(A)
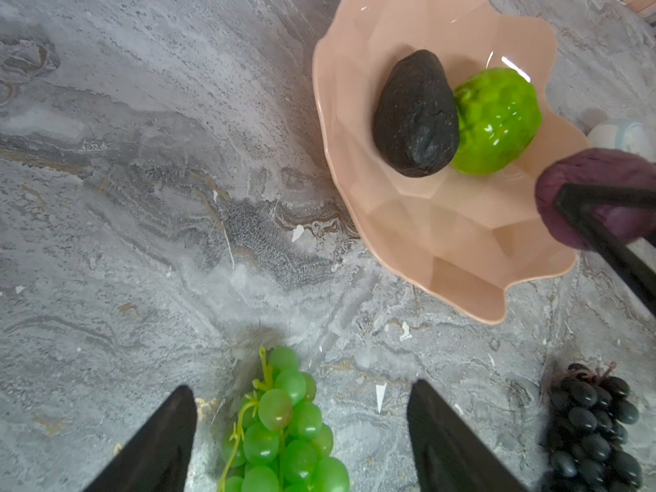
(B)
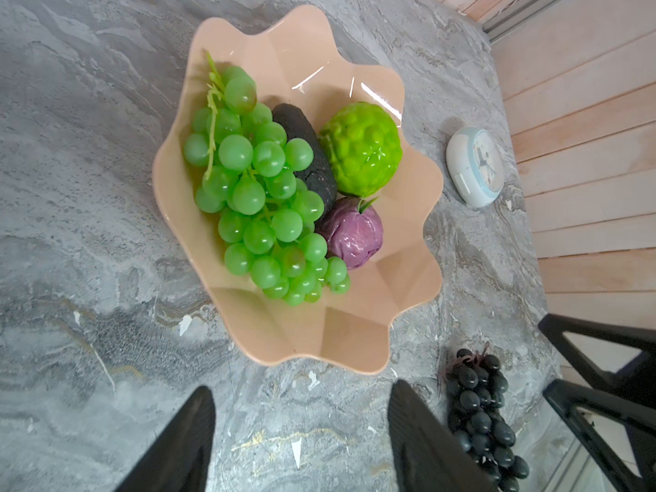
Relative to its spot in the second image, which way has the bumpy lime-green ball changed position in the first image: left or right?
right
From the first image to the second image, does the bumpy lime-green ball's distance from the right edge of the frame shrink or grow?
grow
